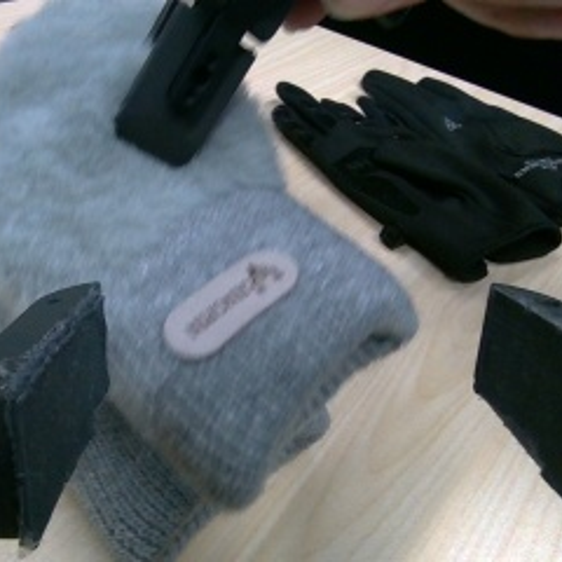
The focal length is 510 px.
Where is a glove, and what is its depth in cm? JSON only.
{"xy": [446, 209], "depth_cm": 29.3}
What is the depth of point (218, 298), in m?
0.124
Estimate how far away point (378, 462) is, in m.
0.190
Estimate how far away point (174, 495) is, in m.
0.150
